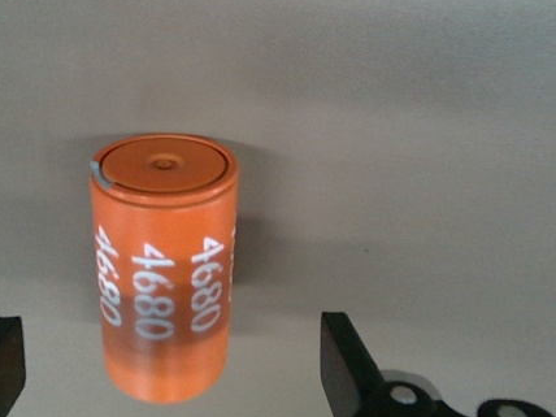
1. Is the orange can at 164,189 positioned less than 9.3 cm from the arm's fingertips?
yes
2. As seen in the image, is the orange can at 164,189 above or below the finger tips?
above
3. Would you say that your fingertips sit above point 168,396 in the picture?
yes
